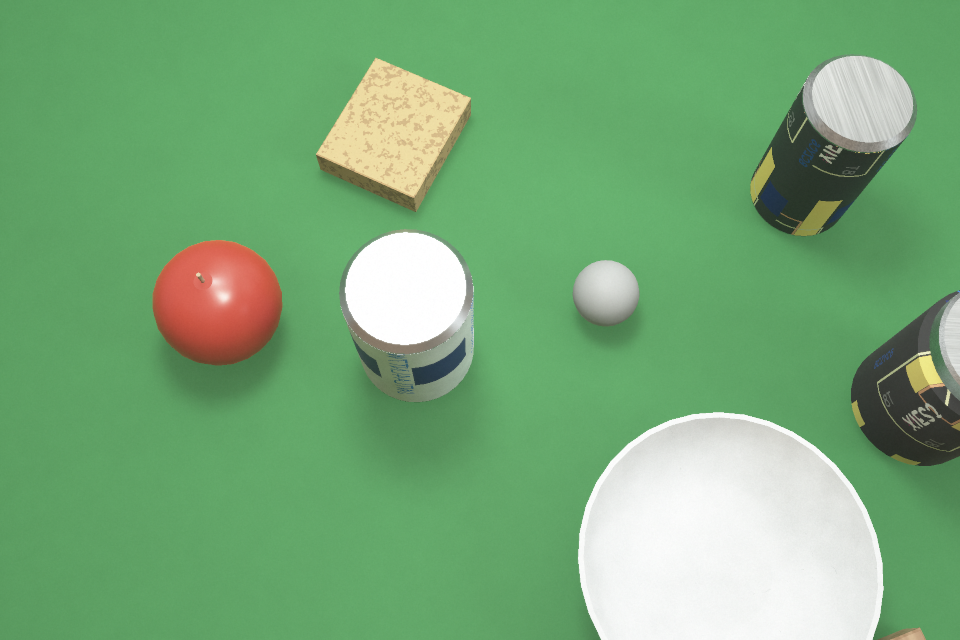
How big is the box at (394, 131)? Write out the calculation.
Real size ≈ 9.0 cm
Edges: (363, 187), (424, 79)
Size in pixels = √((424 − 363)² + (187 − 79)²) = 124 px
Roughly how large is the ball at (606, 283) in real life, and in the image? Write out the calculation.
Real size ≈ 4.2 cm
Edges: (606, 260), (606, 326)
Size in pixels = 326 − 260 = 66 px
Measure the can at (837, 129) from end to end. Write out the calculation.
Real size ≈ 12.9 cm
Edges: (764, 220), (890, 66)
Size in pixels = √((890 − 764)² + (220 − 66)²) = 199 px
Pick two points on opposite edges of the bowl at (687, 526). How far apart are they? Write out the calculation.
Real size ≈ 16.6 cm
Edges: (581, 526), (872, 526)
Size in pixels = 872 − 581 = 291 px
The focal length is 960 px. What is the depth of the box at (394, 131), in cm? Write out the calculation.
Depth = focal length × real size / size in pixels = 960 × 9.0 / 124 = 69.7 cm
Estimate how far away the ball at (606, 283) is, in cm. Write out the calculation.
Depth = focal length × real size / size in pixels = 960 × 4.2 / 66 = 61.1 cm
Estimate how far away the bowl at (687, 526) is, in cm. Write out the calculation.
Depth = focal length × real size / size in pixels = 960 × 16.6 / 291 = 54.8 cm
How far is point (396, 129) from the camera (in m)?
0.657
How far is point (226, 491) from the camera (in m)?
0.596
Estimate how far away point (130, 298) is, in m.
0.639
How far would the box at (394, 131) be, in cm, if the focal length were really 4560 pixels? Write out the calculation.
Depth = focal length × real size / size in pixels = 4560 × 9.0 / 124 = 331.0 cm
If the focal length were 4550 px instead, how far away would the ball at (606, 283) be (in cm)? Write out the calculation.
Depth = focal length × real size / size in pixels = 4550 × 4.2 / 66 = 289.5 cm
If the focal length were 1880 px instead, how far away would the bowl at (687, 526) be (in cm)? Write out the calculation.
Depth = focal length × real size / size in pixels = 1880 × 16.6 / 291 = 107.2 cm
